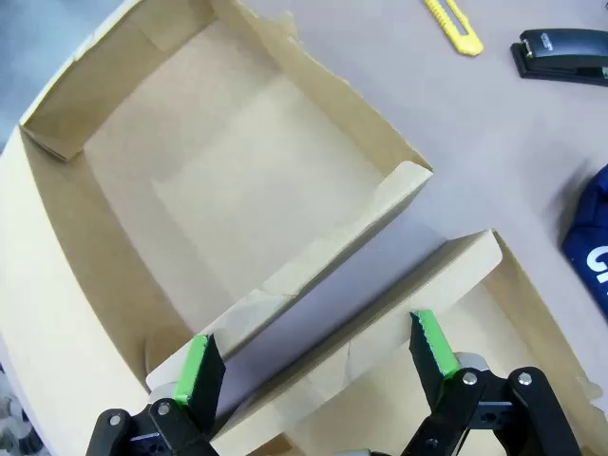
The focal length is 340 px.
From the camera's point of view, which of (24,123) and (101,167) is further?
(101,167)

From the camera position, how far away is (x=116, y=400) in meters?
0.166

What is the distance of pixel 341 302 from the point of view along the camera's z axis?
0.772 feet

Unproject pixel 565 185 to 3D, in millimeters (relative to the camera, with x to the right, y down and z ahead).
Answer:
(210, -38, 219)

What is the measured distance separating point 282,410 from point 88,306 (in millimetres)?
125

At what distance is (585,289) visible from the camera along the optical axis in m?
0.209

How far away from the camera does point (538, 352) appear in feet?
0.642

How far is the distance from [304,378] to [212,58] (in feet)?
0.844

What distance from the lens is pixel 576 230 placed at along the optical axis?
204 millimetres

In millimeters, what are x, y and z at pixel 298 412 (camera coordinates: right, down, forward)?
(-2, 80, 139)

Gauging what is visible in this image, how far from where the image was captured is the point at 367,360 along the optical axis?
0.458 ft

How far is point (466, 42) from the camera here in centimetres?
23.3

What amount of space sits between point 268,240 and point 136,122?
160 millimetres

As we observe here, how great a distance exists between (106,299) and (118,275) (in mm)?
33

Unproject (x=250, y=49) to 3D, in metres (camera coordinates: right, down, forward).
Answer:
(-0.045, -0.153, 0.258)

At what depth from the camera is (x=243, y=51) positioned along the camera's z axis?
10.19 inches

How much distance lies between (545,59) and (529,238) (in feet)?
0.478

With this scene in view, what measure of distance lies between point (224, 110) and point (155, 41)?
0.089m

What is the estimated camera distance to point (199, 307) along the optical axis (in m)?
0.247
